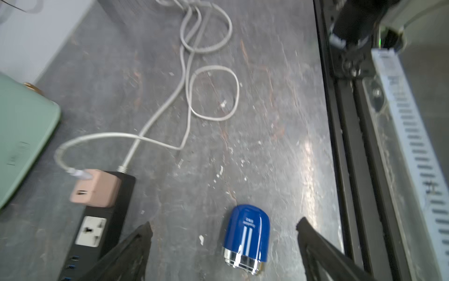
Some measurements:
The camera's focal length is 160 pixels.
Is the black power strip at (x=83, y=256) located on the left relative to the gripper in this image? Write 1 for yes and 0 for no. 1
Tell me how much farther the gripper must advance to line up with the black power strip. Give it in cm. 6.1
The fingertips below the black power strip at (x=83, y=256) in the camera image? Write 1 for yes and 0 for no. 0
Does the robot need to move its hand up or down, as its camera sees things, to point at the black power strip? down
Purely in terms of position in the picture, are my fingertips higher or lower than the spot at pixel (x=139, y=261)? higher
